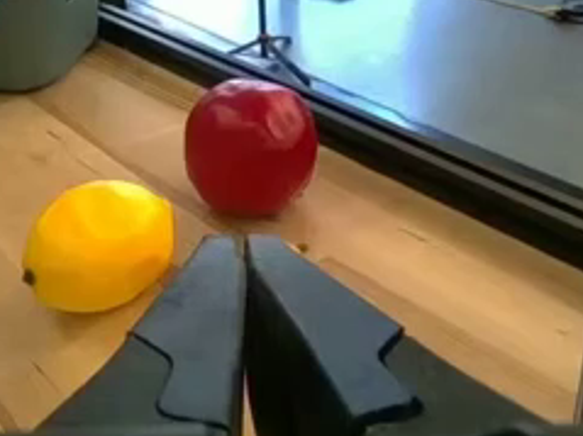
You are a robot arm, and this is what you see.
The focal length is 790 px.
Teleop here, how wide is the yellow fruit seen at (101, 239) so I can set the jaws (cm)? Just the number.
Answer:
5.9
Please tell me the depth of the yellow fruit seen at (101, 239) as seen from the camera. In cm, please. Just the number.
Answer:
31.8
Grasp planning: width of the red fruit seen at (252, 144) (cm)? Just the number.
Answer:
6.2
